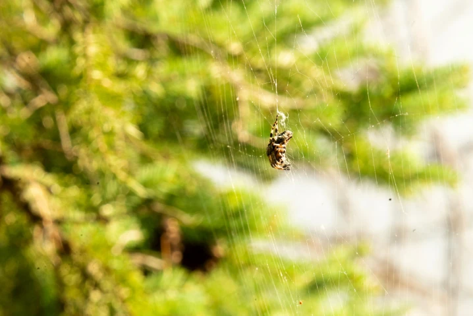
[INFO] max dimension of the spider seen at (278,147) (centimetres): 2
